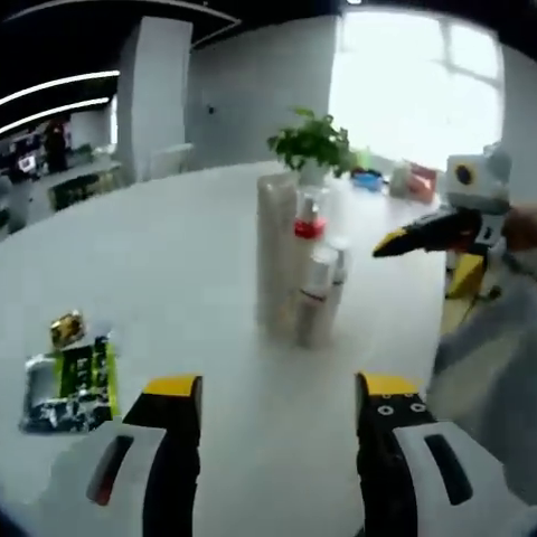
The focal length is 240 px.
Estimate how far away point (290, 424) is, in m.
0.191
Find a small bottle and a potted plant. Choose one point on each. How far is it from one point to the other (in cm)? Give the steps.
Small bottle: at (310, 323), depth ≈ 24.9 cm
Potted plant: at (314, 150), depth ≈ 86.5 cm
Offset in the image plane ≈ 54.0 cm
Depth offset = 86.5 - 24.9 = 61.6 cm
Total distance = sqrt(offset in the image plane^2 + depth offset^2) = sqrt(54.0^2 + 61.6^2) = 81.9 cm
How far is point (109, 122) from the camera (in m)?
2.831
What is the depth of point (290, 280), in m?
0.257
